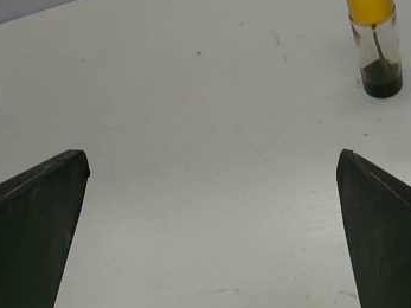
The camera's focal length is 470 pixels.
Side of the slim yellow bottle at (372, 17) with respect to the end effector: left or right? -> right
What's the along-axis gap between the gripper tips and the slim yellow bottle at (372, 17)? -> 0.245 m
